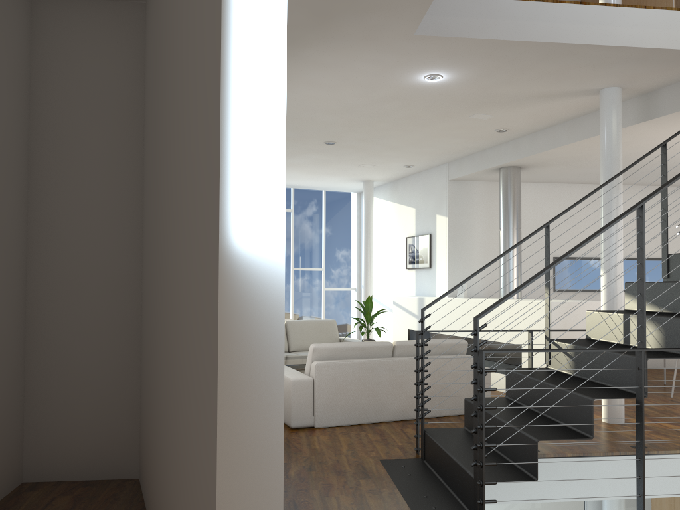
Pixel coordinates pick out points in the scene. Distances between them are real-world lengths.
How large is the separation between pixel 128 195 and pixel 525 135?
3.97 meters

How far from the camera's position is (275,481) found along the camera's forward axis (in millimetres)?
1173

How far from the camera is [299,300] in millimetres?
8687

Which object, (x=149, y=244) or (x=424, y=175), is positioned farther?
(x=424, y=175)

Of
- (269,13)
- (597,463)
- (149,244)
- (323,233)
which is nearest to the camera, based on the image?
(269,13)

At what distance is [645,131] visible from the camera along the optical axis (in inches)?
183

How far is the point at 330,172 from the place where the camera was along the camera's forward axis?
7443 mm

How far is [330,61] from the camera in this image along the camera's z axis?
377 cm

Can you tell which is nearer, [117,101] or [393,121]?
[117,101]

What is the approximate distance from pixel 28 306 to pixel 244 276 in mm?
2201

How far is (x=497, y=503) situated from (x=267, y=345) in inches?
106

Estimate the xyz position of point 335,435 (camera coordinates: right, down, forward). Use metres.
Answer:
(-0.03, 1.07, 3.81)

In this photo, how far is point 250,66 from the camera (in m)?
1.17

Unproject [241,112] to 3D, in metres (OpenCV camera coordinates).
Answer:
(-0.20, -0.31, 1.16)

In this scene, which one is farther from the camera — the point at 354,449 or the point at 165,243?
the point at 354,449

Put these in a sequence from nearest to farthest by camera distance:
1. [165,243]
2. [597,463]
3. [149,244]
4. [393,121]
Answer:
[165,243]
[149,244]
[597,463]
[393,121]

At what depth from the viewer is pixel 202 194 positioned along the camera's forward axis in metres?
1.33

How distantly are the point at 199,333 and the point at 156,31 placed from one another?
1.63 meters

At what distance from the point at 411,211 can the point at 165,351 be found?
5939 mm

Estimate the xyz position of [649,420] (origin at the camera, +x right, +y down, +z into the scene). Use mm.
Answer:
(2259, 1091, 4294)

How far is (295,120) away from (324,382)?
2.36 meters

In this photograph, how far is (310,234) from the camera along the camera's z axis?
8.78 meters

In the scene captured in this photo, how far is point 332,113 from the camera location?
4898 mm
